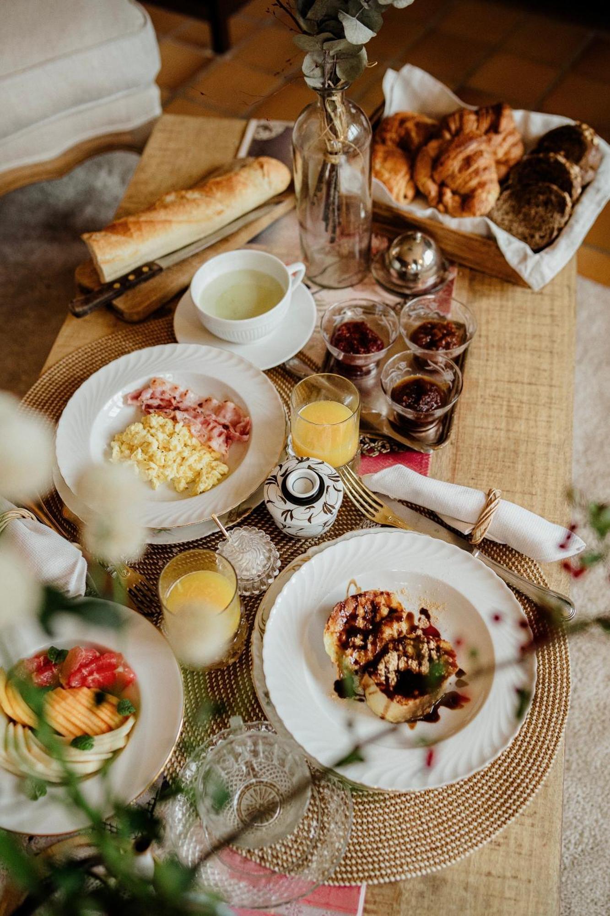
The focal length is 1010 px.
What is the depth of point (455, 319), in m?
1.156
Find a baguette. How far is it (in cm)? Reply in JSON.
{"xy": [186, 216], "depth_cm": 123.6}
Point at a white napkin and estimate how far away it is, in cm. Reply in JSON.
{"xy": [471, 508], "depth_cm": 96.3}
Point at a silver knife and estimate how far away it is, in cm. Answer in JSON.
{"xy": [159, 265], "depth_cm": 122.0}
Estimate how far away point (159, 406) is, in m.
1.066
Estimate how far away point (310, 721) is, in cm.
83.7
